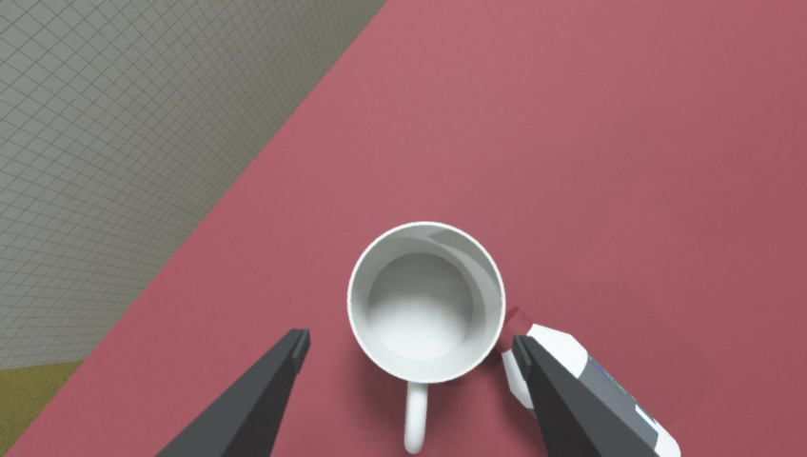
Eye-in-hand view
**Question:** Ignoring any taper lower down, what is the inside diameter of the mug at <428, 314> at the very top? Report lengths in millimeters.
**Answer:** 81 millimetres

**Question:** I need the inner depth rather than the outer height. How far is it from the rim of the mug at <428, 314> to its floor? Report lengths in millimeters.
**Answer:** 72 millimetres

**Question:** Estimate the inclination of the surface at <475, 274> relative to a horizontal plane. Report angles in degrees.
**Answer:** 89°

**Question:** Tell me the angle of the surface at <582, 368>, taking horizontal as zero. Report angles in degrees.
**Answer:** 25°

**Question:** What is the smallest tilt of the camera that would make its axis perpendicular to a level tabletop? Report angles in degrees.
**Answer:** 15°

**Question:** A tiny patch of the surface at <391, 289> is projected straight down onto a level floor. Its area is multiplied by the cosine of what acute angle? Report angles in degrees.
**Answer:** 0°

